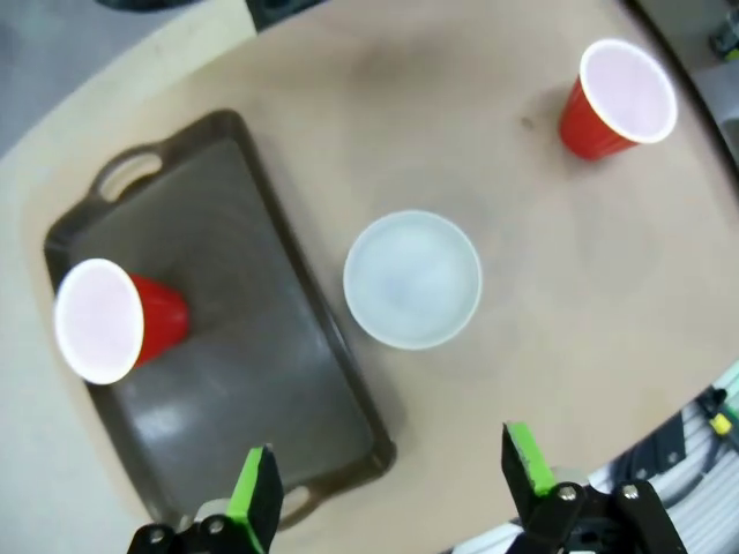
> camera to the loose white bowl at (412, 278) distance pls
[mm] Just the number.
384
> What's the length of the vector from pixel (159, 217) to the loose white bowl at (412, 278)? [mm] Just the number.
268
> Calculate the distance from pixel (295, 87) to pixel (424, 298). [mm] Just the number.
253
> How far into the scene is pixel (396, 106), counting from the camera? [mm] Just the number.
392
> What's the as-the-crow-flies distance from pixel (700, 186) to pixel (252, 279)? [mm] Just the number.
509
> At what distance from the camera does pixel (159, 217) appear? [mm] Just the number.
399
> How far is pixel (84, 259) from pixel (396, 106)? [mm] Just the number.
384
